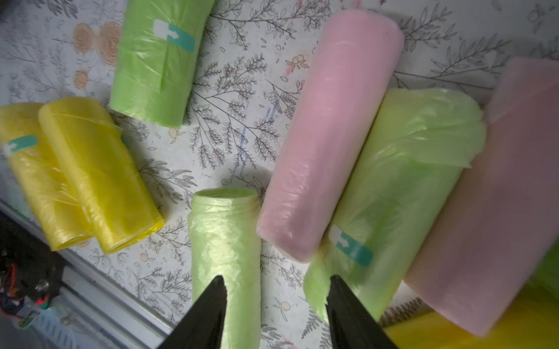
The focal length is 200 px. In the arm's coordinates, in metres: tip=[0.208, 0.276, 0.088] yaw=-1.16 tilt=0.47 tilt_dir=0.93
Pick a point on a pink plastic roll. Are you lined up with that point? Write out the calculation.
Pink plastic roll: pixel (493, 233)
Spot straight below the gripper: (289, 257)
Offset right in the picture ≈ 0.107 m
Offset up in the picture ≈ 0.022 m
Picture right, in the arm's axes = (cos(yaw), sin(yaw)) = (cos(-1.16), sin(-1.16)) = (0.399, -0.917)
Picture up, in the arm's axes = (-sin(yaw), cos(yaw)) = (0.917, 0.399)
Move = offset right · picture right + offset up · picture up = 0.107 · (0.399, -0.917) + 0.022 · (0.917, 0.399) = (0.063, -0.089) m
Target = tip + move = (0.208, 0.276) + (0.063, -0.089) = (0.271, 0.187) m
Distance to move = √(0.063² + (-0.089)²) = 0.109 m
Lined up (within 0.02 m)? 0.109 ≥ 0.02, so no
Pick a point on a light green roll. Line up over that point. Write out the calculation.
Light green roll: pixel (164, 24)
Spot straight below the gripper: (289, 257)
Offset right in the picture ≈ -0.090 m
Offset up in the picture ≈ 0.145 m
Picture right, in the arm's axes = (cos(yaw), sin(yaw)) = (cos(-1.16), sin(-1.16)) = (0.399, -0.917)
Picture up, in the arm's axes = (-sin(yaw), cos(yaw)) = (0.917, 0.399)
Move = offset right · picture right + offset up · picture up = -0.090 · (0.399, -0.917) + 0.145 · (0.917, 0.399) = (0.097, 0.140) m
Target = tip + move = (0.208, 0.276) + (0.097, 0.140) = (0.305, 0.416) m
Distance to move = √(0.097² + 0.140²) = 0.170 m
Lined up before the move (within 0.02 m)? 0.170 ≥ 0.02, so no
